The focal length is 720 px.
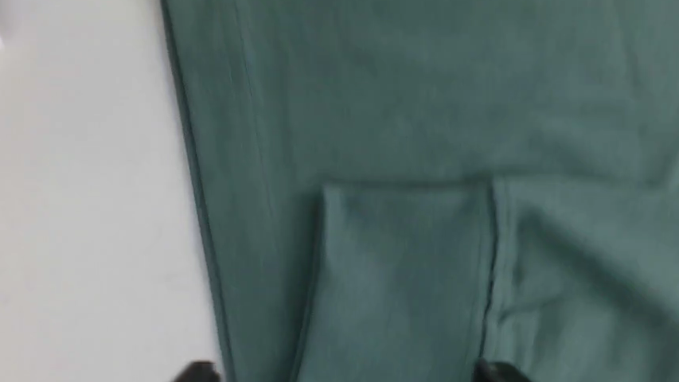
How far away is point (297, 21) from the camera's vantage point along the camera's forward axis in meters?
0.236

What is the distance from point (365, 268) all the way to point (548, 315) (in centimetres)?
5.9

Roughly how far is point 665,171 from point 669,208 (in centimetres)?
1.1

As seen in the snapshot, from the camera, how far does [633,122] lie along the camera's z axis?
0.743 ft

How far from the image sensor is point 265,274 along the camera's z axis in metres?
0.231

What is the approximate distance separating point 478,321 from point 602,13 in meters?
0.104

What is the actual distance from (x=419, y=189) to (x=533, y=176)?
3.6cm

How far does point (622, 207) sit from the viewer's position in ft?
0.738

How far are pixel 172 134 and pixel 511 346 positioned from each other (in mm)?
129

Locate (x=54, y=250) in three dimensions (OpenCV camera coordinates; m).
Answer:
(-0.094, 0.020, 0.237)

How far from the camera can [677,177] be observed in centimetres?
22.5

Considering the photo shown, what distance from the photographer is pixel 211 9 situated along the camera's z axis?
23.7 centimetres

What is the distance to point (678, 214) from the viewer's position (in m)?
0.224

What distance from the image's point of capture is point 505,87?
23.0 centimetres

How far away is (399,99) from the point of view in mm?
232

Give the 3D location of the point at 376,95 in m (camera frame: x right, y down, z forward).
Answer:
(0.012, -0.031, 0.233)

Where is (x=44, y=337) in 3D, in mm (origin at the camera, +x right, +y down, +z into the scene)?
(-97, 48, 235)

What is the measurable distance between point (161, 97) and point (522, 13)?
4.68 inches
